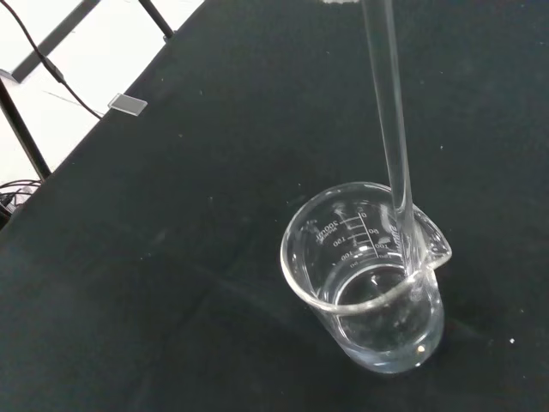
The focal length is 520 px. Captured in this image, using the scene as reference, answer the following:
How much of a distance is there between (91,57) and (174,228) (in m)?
1.901

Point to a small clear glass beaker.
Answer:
[369, 283]

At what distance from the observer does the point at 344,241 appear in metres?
0.292

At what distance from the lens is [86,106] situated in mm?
1917

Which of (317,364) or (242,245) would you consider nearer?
(317,364)

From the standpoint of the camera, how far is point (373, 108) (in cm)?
41.2

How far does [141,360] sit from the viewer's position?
35.9 cm

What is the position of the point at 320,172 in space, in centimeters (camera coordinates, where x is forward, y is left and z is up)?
(39.6, -3.3, 2.6)

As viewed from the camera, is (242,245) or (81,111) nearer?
(242,245)

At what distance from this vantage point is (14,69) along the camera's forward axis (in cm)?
216.8

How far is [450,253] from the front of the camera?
231 millimetres

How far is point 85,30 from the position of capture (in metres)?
2.228

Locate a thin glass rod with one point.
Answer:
(390, 130)

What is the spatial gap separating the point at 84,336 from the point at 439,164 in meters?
0.282

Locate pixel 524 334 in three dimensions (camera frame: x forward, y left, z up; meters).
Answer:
(0.288, -0.135, -0.069)

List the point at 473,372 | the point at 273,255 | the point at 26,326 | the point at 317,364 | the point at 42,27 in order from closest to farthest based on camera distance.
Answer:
1. the point at 473,372
2. the point at 317,364
3. the point at 273,255
4. the point at 26,326
5. the point at 42,27

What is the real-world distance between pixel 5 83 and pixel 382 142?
7.435 ft

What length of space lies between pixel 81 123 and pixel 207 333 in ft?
5.648

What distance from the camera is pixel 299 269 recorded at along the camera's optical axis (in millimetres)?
256
